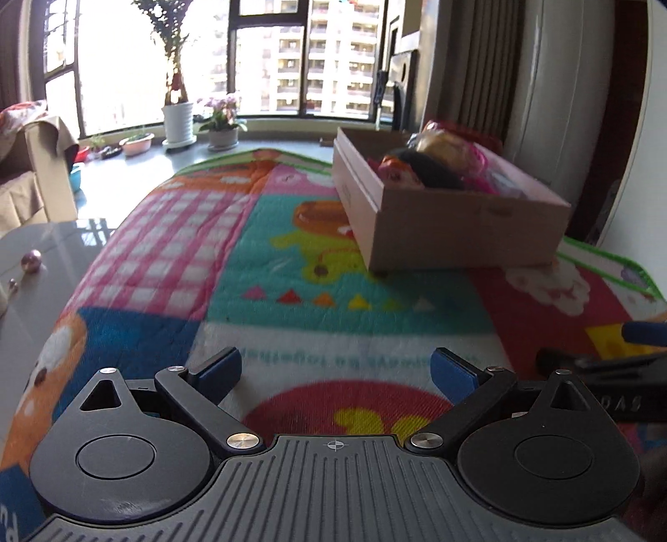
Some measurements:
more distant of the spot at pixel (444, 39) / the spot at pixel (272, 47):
the spot at pixel (272, 47)
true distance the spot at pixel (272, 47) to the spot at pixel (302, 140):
3 ft
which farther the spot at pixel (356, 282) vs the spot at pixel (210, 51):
the spot at pixel (210, 51)
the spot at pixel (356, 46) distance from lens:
7 ft
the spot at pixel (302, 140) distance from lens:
8 ft
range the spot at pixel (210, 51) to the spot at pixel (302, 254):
10 ft
